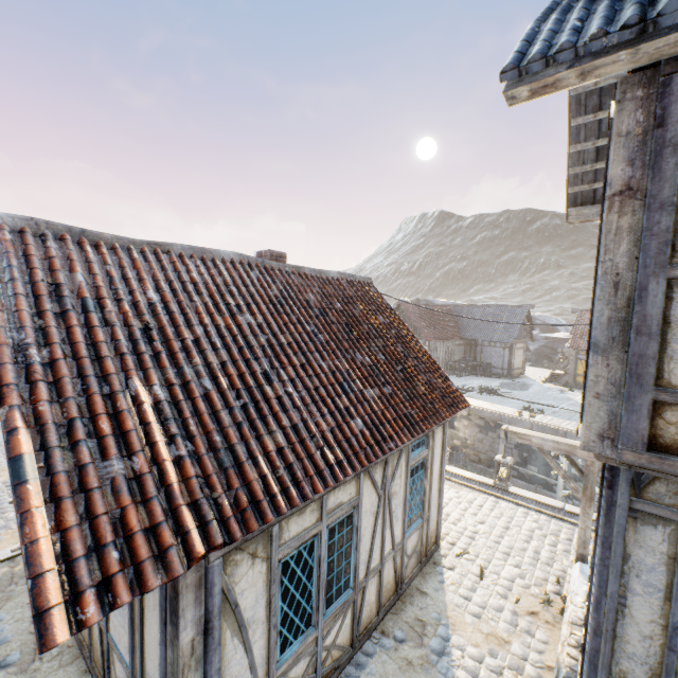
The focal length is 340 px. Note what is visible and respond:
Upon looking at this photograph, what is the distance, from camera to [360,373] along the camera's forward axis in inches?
245

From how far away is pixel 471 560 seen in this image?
23.3 ft

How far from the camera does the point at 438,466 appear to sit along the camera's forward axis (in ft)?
23.3

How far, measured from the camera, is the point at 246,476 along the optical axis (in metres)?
3.57

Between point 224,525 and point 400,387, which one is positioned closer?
point 224,525

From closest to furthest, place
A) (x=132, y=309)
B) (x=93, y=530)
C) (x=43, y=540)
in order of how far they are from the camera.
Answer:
(x=43, y=540)
(x=93, y=530)
(x=132, y=309)

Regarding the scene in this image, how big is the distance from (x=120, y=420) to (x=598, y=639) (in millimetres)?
5107

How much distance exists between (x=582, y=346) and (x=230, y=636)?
28.2 meters

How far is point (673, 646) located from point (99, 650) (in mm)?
6477

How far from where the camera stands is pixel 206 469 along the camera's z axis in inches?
132

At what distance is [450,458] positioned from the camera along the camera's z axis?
18875mm

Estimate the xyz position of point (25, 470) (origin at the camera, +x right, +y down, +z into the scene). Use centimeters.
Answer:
(-235, 99, 255)

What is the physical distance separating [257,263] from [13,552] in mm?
7442

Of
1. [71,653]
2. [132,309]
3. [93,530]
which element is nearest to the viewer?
[93,530]

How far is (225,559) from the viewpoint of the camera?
317 cm

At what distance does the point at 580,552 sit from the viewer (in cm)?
577

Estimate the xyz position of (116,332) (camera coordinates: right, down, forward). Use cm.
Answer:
(-249, -8, 379)

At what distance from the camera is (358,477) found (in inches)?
189

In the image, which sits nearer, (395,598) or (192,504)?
(192,504)

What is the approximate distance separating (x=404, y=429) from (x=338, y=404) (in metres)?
1.37

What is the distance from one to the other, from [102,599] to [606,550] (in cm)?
433

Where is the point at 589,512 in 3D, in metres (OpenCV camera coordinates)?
(4.19, 2.89, 5.66)

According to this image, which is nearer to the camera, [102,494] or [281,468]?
[102,494]
